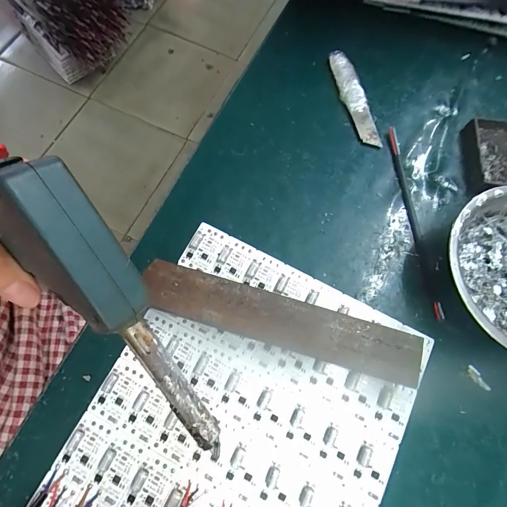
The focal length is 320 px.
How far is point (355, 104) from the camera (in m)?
0.295
